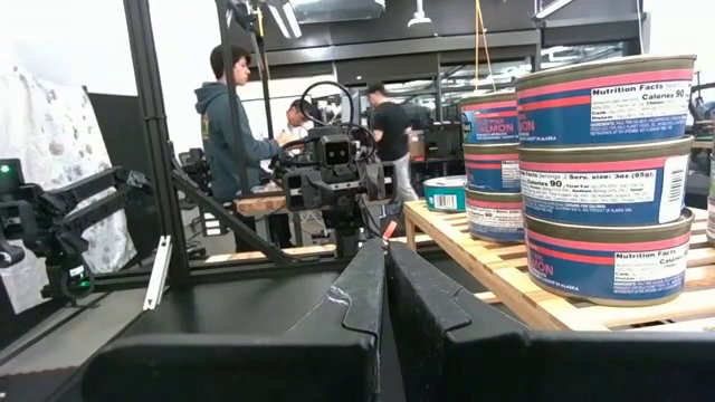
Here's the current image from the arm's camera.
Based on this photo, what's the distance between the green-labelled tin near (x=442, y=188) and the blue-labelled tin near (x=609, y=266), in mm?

259 mm.

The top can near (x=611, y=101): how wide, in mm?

38 mm.

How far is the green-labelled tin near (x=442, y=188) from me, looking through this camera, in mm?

435 mm.

